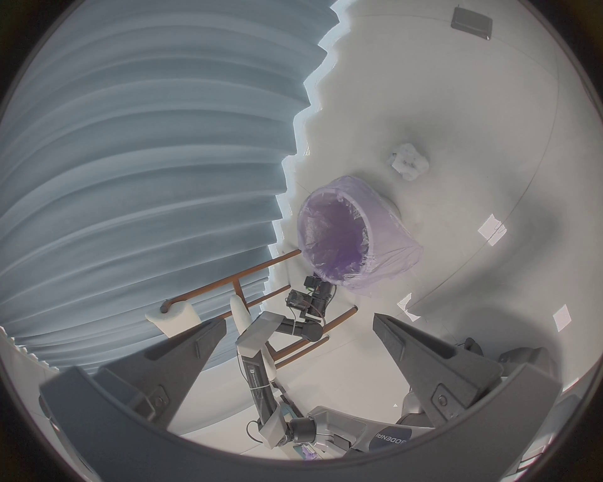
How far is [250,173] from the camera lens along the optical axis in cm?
68.3

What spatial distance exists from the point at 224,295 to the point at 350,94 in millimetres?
1346

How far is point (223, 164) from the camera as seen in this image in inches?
23.90

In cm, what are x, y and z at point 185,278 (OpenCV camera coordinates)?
(-68.2, 21.6, 82.6)

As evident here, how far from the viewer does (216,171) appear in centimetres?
59.2

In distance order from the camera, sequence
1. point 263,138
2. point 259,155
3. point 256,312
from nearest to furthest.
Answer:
1. point 263,138
2. point 259,155
3. point 256,312

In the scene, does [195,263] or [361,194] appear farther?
[195,263]

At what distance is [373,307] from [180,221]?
893 mm

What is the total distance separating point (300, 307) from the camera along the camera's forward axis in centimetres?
48.9

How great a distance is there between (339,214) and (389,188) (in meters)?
0.20

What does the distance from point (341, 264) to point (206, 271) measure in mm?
855

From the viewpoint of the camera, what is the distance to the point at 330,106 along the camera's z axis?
1.698ft

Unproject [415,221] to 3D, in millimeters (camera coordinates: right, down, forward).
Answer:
(331, -58, 406)

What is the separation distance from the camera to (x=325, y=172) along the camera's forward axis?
0.63 m

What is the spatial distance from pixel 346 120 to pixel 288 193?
0.47m

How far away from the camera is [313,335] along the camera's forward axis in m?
0.44

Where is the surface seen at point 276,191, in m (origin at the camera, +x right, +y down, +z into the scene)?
(-0.119, -0.246, 0.770)

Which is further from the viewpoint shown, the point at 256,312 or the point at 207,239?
the point at 256,312

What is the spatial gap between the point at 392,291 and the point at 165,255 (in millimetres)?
1015

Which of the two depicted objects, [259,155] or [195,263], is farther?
[195,263]

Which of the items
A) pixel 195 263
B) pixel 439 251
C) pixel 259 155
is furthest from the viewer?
pixel 195 263

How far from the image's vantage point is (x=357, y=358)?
732 mm

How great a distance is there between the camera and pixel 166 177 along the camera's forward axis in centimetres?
47.5
